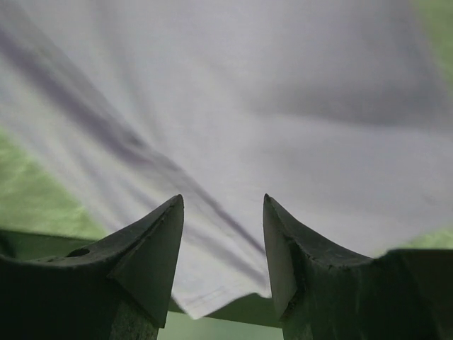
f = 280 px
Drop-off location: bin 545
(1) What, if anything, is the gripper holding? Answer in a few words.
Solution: Nothing, its fingers are apart.
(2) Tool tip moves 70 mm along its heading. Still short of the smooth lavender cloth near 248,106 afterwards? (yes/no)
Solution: Yes.
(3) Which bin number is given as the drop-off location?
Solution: The drop-off location is bin 545.
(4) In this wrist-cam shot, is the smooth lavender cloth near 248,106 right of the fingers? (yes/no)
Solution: Yes.
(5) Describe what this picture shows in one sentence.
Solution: A blurry, pale lavender-grey piece of what looks like cloth lies spread over a green surface, with two gripper fingers in the foreground.
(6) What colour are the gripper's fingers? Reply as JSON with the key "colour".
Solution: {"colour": "black"}
